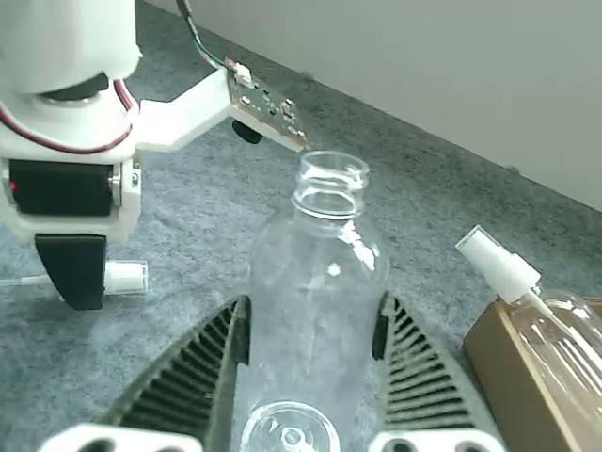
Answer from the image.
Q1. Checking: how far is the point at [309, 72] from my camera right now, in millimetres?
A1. 492

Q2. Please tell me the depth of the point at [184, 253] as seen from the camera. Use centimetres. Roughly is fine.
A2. 26

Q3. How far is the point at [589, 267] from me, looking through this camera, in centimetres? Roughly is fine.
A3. 34

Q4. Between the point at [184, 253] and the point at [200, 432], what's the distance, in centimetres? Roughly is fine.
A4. 19

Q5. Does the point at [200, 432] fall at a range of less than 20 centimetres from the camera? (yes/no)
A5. Yes

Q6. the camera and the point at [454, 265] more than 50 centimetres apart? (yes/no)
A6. No

